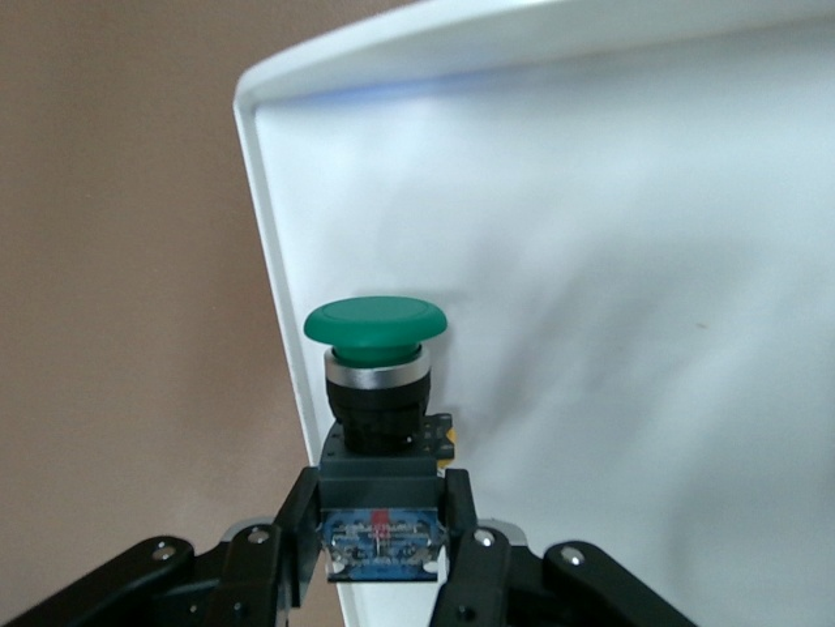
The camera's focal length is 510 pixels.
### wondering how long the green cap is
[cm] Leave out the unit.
3.7

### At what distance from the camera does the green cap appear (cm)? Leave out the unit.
13.2

